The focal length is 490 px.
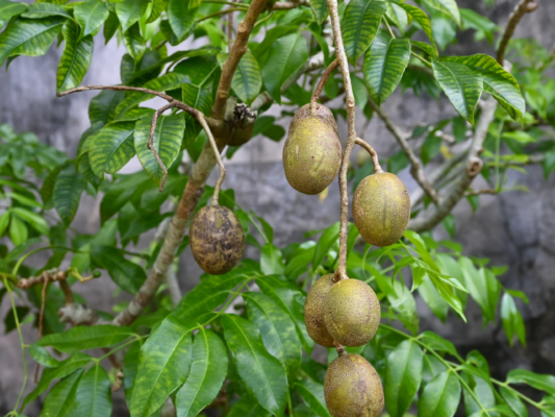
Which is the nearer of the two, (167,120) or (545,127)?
(167,120)

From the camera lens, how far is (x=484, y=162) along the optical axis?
1.42m

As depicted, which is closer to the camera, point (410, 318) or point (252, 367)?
point (252, 367)

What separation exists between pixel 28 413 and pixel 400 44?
2.53 m

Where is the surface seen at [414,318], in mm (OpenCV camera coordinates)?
(225, 180, 803)

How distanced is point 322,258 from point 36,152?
90 centimetres

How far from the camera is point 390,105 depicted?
2.30 metres

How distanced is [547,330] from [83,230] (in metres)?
2.16

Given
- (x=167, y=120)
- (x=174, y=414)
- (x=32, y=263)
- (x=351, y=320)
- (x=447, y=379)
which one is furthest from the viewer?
(x=32, y=263)

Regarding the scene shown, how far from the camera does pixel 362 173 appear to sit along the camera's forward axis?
1.34 metres

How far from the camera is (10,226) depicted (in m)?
1.10

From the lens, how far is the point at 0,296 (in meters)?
1.01

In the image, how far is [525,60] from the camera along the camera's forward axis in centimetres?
188

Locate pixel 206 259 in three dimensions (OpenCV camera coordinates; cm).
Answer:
(-7, 5, 49)

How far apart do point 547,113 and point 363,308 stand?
4.56ft

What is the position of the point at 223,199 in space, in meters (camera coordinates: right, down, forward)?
(-0.09, -0.01, 0.84)

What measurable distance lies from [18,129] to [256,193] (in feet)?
4.32

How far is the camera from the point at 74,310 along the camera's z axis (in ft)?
3.11

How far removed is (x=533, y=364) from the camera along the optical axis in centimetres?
204

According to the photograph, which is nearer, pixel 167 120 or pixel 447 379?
pixel 167 120

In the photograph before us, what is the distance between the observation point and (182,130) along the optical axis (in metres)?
0.51

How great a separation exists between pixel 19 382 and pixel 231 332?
2382 mm

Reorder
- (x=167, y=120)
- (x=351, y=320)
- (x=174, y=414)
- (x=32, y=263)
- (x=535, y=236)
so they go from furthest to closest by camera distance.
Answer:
1. (x=32, y=263)
2. (x=535, y=236)
3. (x=174, y=414)
4. (x=167, y=120)
5. (x=351, y=320)
